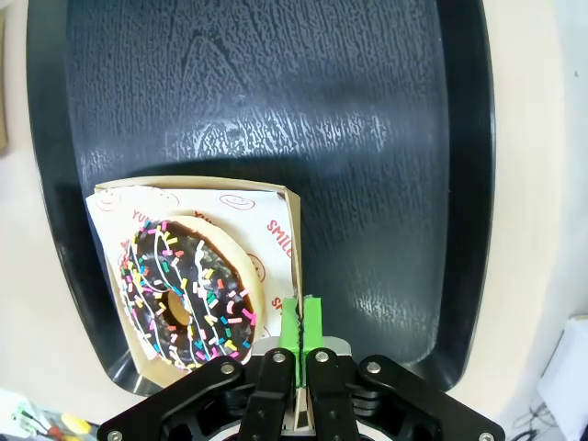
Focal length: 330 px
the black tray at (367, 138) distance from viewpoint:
18.4 centimetres.
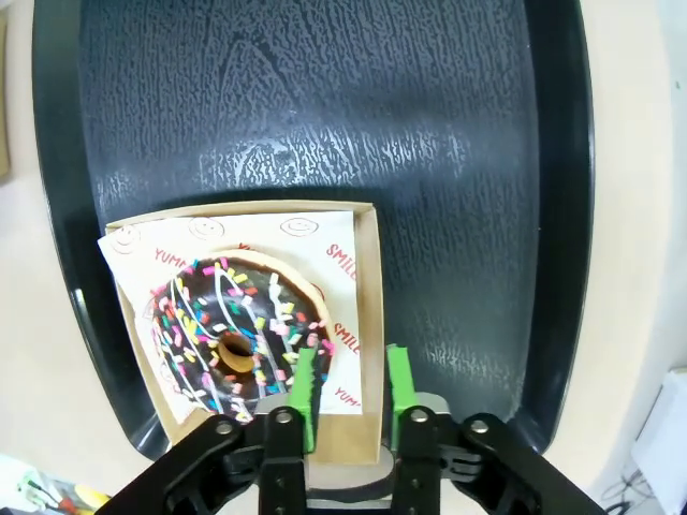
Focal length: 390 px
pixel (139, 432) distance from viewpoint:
23.3 centimetres.
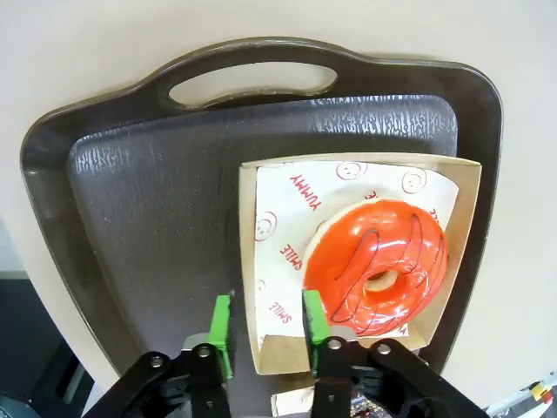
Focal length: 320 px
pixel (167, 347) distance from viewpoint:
23.4 centimetres.
